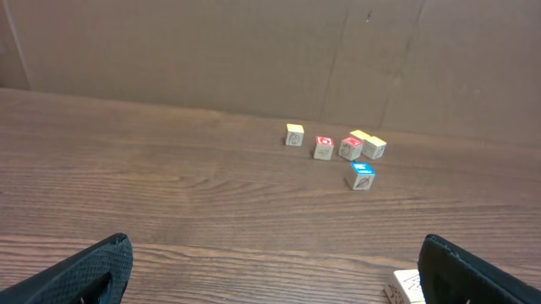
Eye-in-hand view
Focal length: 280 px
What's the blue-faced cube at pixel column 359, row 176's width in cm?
approx. 4.2 cm
